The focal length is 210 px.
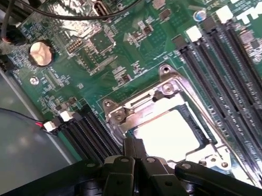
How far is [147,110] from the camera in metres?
0.169

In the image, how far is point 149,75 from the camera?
6.52 inches

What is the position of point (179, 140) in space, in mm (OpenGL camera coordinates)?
(39, -34, -173)

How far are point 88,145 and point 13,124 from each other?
0.219ft

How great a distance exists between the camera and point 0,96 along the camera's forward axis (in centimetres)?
16.7

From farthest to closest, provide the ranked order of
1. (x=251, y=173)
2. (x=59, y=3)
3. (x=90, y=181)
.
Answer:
(x=251, y=173) > (x=59, y=3) > (x=90, y=181)

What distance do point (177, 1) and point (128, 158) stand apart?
0.358 feet

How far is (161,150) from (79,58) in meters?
0.103

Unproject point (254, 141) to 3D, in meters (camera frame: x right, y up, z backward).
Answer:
(0.095, -0.034, -0.168)

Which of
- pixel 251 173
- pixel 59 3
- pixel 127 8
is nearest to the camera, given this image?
pixel 127 8

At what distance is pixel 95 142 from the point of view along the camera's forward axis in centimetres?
19.1

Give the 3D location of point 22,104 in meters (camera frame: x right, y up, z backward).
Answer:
(-0.099, -0.006, -0.184)

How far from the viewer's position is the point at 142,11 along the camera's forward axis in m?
0.149

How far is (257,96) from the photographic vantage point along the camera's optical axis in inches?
6.14

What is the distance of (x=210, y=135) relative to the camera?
0.565ft

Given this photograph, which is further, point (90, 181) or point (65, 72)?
point (65, 72)

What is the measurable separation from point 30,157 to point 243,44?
0.594 ft

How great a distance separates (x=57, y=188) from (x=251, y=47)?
0.148 metres

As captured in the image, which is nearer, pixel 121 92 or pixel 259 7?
pixel 259 7

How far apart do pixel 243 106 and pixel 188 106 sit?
0.129 feet

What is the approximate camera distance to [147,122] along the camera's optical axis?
17.2 cm

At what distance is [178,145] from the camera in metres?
0.175

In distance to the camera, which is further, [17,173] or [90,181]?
[17,173]
